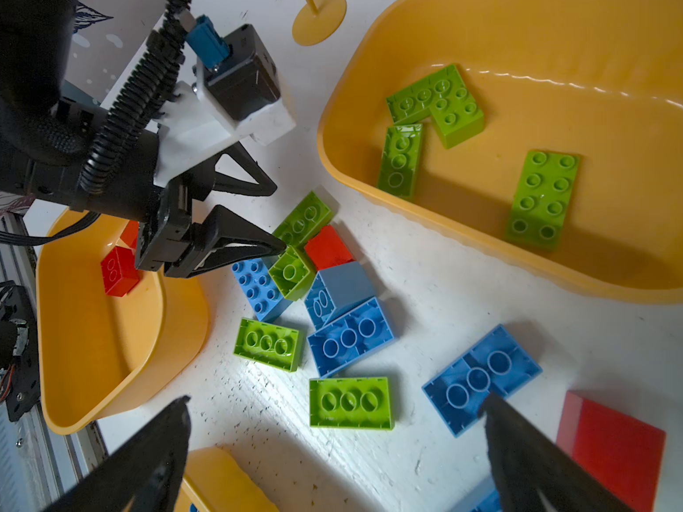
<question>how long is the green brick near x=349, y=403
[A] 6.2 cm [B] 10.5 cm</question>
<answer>A</answer>
